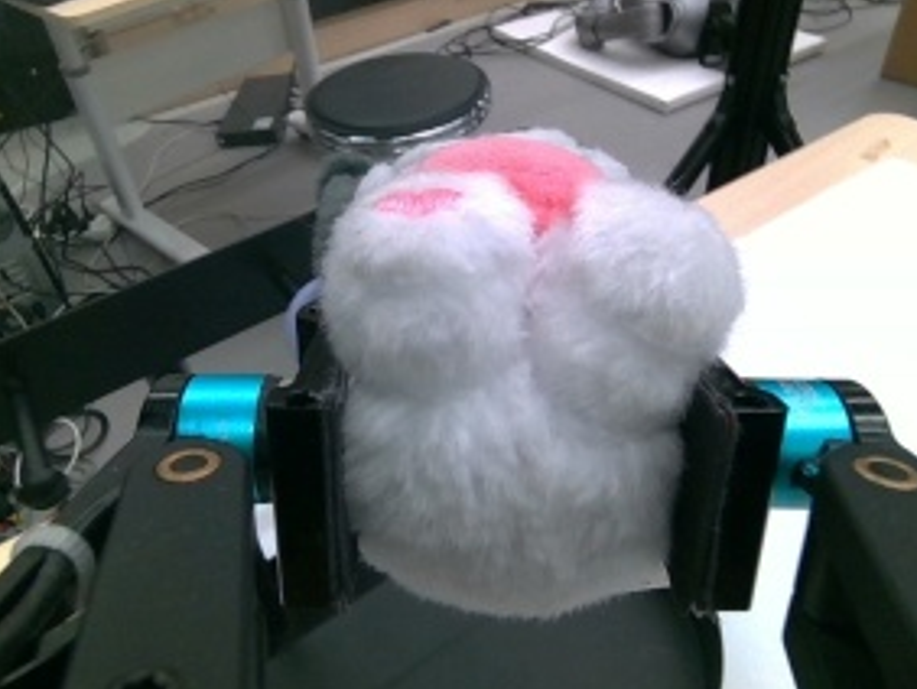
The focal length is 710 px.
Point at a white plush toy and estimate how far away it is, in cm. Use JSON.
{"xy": [534, 294], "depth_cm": 7.5}
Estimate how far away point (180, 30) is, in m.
1.640
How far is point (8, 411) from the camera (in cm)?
16.1
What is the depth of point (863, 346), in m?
0.393
